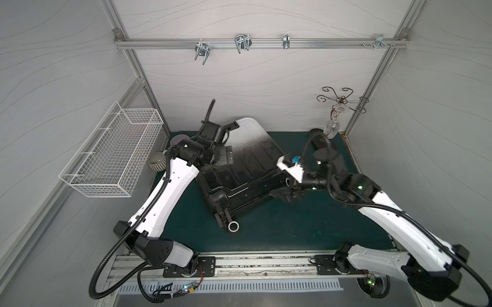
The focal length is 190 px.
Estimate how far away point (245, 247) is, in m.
0.80
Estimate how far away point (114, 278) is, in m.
0.72
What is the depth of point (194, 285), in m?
0.70
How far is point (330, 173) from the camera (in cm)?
48.4
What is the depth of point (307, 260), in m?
0.78
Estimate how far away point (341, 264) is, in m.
0.66
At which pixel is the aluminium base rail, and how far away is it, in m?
(226, 264), 0.767 m
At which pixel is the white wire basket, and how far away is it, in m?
(119, 150), 0.732 m
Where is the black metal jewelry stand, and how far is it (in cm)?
(318, 138), 118.5 cm
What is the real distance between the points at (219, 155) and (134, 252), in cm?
33.5
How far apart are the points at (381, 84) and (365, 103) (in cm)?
13.3
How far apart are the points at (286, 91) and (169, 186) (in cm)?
81.6
